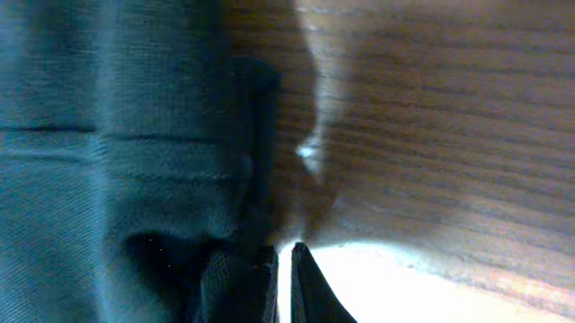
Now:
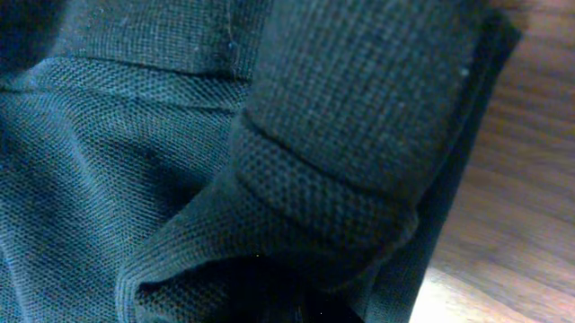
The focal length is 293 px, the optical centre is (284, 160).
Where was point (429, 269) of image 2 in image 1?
hidden
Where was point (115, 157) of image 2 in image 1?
out of view
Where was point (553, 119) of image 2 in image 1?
[293, 123]
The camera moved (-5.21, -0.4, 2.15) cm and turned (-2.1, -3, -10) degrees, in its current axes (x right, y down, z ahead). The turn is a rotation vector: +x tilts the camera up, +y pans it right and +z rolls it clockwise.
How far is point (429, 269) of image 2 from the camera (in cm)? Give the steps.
In image 1: hidden, so can't triangulate
Depth by eye ≈ 8.8 cm
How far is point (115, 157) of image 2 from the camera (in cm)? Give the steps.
In image 1: out of view, so can't triangulate
Depth by eye ≈ 9.7 cm
